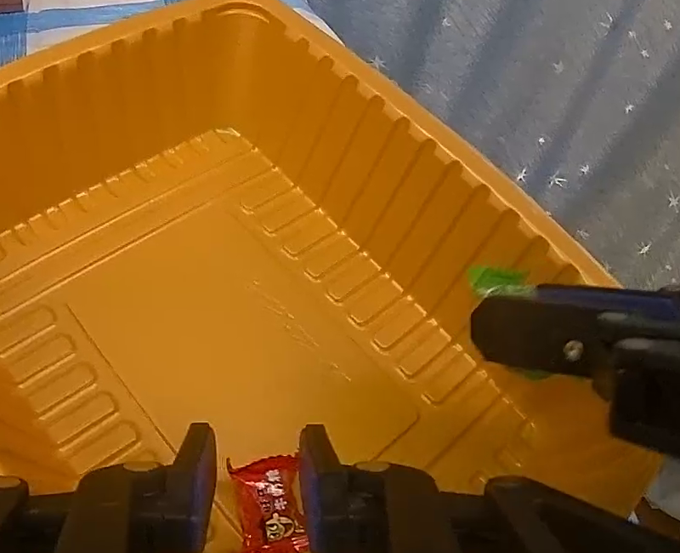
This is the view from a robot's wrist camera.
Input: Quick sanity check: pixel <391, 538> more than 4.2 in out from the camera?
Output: No.
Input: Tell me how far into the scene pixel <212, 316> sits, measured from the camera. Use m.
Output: I'd say 0.253 m.
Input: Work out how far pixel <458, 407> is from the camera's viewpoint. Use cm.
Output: About 25.5 cm.
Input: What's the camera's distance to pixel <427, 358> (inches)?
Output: 10.4 in, roughly.
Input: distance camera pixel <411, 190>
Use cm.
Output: It's 26.3 cm away.
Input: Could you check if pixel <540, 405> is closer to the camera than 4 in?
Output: No.
